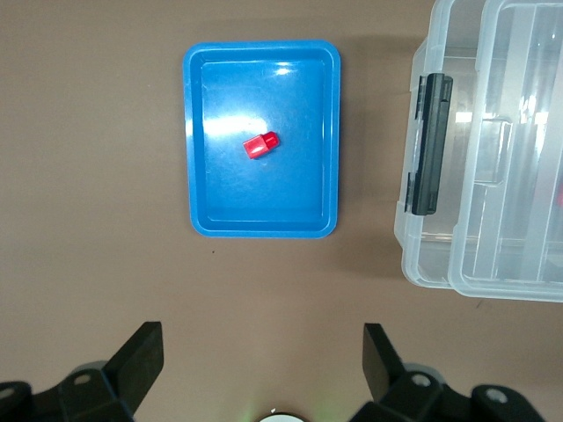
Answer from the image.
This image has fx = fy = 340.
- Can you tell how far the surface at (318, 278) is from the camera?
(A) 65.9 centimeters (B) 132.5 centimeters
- A
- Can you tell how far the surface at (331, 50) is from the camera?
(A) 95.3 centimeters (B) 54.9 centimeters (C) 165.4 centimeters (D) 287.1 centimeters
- B
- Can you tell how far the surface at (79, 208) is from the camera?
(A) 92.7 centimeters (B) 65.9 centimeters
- B
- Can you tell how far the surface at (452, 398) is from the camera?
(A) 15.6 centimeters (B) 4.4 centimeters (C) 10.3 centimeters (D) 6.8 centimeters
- C
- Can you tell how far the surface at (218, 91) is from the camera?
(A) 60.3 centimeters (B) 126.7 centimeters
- A
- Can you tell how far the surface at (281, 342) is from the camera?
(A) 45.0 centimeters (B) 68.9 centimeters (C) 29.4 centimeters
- B
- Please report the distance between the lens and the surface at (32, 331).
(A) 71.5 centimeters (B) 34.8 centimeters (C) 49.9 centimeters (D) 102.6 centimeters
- A
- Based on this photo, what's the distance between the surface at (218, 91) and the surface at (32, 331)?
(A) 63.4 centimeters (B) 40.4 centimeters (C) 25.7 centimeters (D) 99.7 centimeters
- A
